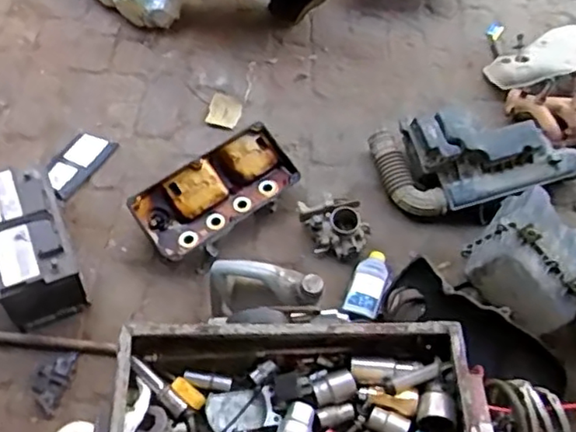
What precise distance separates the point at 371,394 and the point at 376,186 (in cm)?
104.4

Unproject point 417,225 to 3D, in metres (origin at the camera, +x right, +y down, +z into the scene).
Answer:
(0.321, 0.024, 1.551)

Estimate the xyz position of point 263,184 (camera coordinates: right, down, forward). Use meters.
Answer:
(-0.061, -0.079, 1.561)

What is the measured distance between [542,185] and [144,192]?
0.951 m

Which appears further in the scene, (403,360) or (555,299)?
(555,299)

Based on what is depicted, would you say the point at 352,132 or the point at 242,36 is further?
the point at 242,36

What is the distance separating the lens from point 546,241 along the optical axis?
1.326 m

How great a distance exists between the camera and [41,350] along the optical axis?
133.0 centimetres

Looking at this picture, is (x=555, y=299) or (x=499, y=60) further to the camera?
(x=499, y=60)

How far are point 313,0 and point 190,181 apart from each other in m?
0.698

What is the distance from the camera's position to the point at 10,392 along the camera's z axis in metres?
1.277

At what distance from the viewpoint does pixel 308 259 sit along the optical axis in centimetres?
148.3

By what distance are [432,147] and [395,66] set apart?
43.8 centimetres

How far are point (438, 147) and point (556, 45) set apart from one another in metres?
0.569

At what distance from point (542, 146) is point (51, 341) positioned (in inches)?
48.61

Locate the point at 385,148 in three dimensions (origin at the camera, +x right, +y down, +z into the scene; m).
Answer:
(0.251, -0.174, 1.617)

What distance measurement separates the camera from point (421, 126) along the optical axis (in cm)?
151.4

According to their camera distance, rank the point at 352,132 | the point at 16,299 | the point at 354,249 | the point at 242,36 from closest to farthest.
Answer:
the point at 16,299 < the point at 354,249 < the point at 352,132 < the point at 242,36

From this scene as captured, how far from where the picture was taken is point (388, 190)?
159.8 cm

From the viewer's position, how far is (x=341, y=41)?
1911mm

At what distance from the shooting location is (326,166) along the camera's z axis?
167.4 centimetres

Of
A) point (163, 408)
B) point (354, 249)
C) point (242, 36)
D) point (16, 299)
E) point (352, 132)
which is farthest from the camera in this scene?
point (242, 36)

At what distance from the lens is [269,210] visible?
1.547 metres
